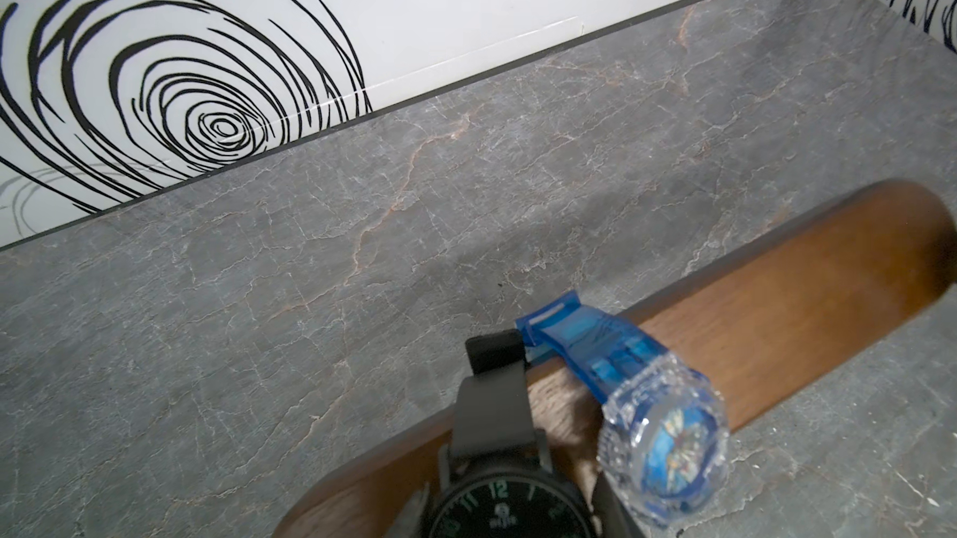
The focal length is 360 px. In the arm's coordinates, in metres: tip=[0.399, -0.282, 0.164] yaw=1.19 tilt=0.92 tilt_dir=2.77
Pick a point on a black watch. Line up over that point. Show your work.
Black watch: pixel (509, 537)
Spot straight below the gripper: (511, 504)
Offset right in the picture: about 0.000 m
Offset up in the picture: about -0.005 m
Picture right, in the arm's axes = (cos(yaw), sin(yaw)) = (cos(1.19), sin(1.19)) = (0.372, 0.928)
Picture up, in the arm's axes = (-sin(yaw), cos(yaw)) = (-0.928, 0.372)
Move = offset right * picture right + offset up * picture up = 0.000 * (0.372, 0.928) + (-0.005) * (-0.928, 0.372) = (0.005, -0.002) m
Goal = tip + move = (0.399, -0.282) + (0.005, -0.002) = (0.404, -0.284) m
Distance to move = sqrt(0.005^2 + (-0.002)^2) = 0.005 m
Lined up before moving (within 0.02 m)? 0.005 < 0.02, so yes
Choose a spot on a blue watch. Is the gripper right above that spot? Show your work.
Blue watch: pixel (664, 448)
Spot straight below the gripper: (511, 504)
Offset right in the picture: about 0.040 m
Offset up in the picture: about 0.012 m
Picture right, in the arm's axes = (cos(yaw), sin(yaw)) = (cos(1.19), sin(1.19)) = (0.372, 0.928)
Picture up, in the arm's axes = (-sin(yaw), cos(yaw)) = (-0.928, 0.372)
Move = offset right * picture right + offset up * picture up = 0.040 * (0.372, 0.928) + 0.012 * (-0.928, 0.372) = (0.004, 0.042) m
Goal = tip + move = (0.399, -0.282) + (0.004, 0.042) = (0.403, -0.240) m
Distance to move = sqrt(0.004^2 + 0.042^2) = 0.042 m
Lined up (within 0.02 m)? 0.042 >= 0.02, so no
